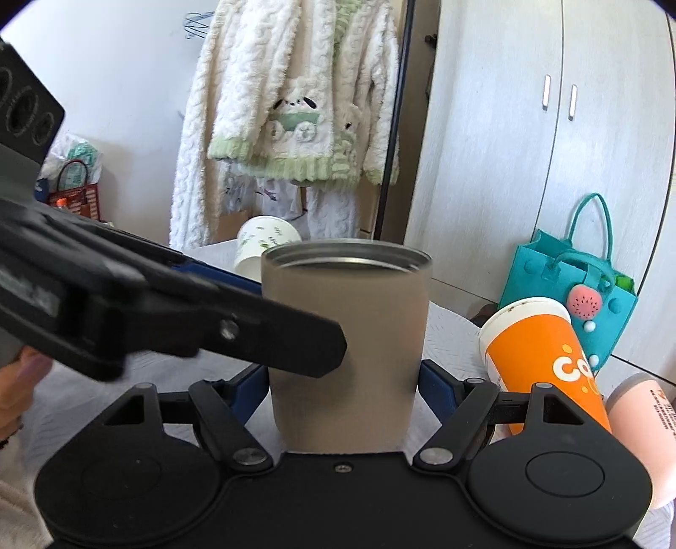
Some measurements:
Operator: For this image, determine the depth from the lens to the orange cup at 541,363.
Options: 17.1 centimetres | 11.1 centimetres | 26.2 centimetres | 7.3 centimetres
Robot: 17.1 centimetres
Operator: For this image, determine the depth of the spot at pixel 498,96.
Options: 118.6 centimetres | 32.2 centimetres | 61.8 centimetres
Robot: 61.8 centimetres
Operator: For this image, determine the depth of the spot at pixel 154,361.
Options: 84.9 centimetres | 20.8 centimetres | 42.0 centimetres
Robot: 20.8 centimetres
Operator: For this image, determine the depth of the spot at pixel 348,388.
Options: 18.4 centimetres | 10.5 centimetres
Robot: 10.5 centimetres
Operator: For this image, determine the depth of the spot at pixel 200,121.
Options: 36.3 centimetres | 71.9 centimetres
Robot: 71.9 centimetres
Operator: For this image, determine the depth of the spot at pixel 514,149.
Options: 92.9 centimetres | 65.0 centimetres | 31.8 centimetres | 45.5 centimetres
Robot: 65.0 centimetres
